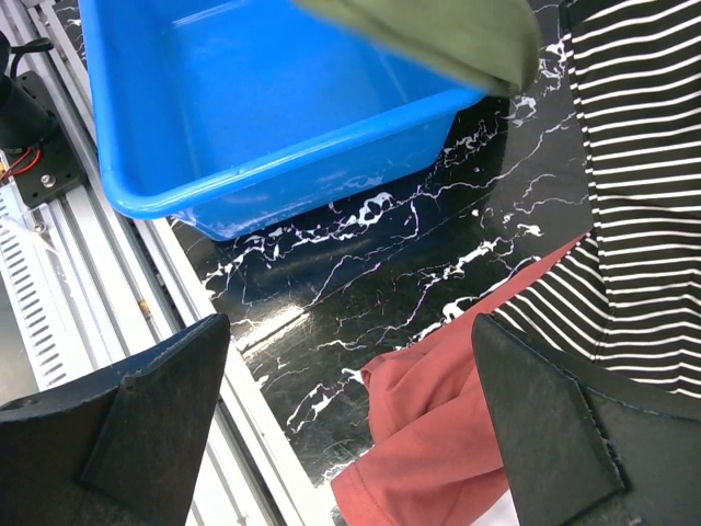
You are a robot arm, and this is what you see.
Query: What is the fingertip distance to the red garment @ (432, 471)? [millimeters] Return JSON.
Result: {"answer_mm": 183}
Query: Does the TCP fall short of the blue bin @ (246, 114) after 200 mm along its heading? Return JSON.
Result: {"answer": true}
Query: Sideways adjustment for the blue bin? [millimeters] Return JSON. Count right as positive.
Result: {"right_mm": -118}
